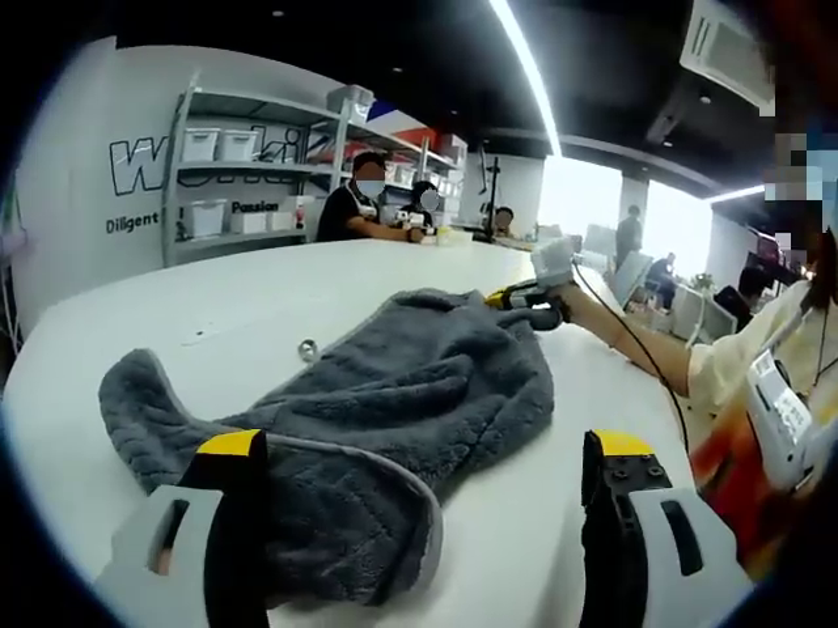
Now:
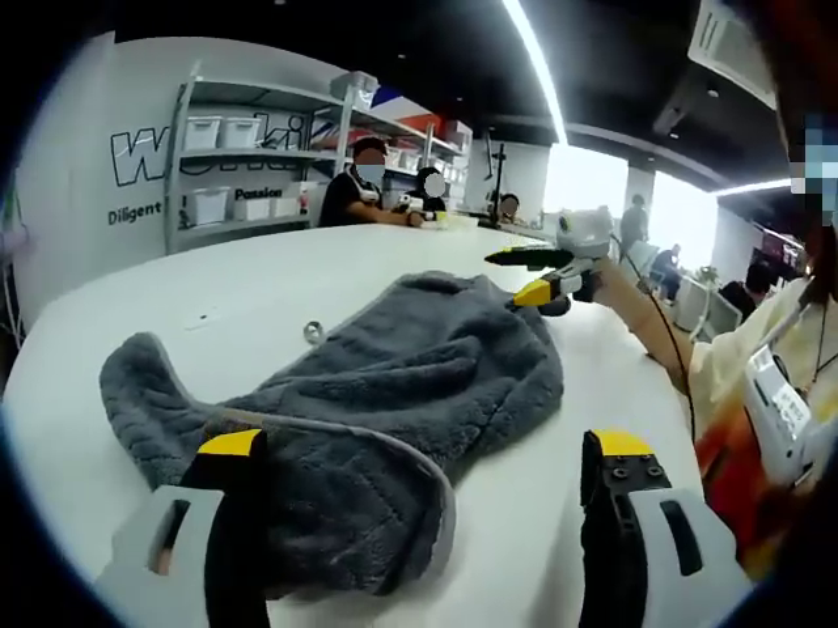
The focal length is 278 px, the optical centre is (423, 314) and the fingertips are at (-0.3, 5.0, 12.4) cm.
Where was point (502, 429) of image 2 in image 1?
[491, 447]
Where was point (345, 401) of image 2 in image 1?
[337, 419]
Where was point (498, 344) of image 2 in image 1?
[489, 362]
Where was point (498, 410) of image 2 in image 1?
[488, 428]
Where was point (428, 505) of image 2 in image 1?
[417, 522]
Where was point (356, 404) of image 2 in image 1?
[349, 423]
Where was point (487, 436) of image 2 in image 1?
[477, 454]
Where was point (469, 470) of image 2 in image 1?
[459, 487]
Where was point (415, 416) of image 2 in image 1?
[406, 435]
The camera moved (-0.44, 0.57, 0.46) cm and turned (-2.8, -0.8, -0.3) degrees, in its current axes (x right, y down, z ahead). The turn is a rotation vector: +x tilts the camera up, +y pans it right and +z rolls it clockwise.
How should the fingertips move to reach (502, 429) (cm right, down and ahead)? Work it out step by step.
Match in image 1: (491, 447)
Lens distortion: small
Without the rotation = (491, 447) rotated by (2.8, 0.8, 0.3) degrees = (493, 431)
Shift in x = 493 - 502 = -9 px, too small to triangulate
Depth by eye ≈ 17.7 cm
Right of the camera ≈ 5.5 cm
Down from the camera ≈ 8.1 cm
Offset = (right, down, depth) - fingertips = (5.5, 8.1, 17.7) - (-0.3, 5.0, 12.4) = (5.8, 3.1, 5.3) cm
Between the fingers? no
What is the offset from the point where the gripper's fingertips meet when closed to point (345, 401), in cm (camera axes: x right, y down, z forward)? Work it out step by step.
Match in image 1: (337, 419)
Lens distortion: small
Without the rotation = (337, 419) rotated by (2.8, 0.8, 0.3) degrees = (342, 403)
Shift in x = 342 - 345 = -3 px, too small to triangulate
Depth by eye ≈ 17.4 cm
Right of the camera ≈ -5.3 cm
Down from the camera ≈ 5.8 cm
Offset = (right, down, depth) - fingertips = (-5.3, 5.8, 17.4) - (-0.3, 5.0, 12.4) = (-5.0, 0.8, 5.0) cm
Between the fingers? no
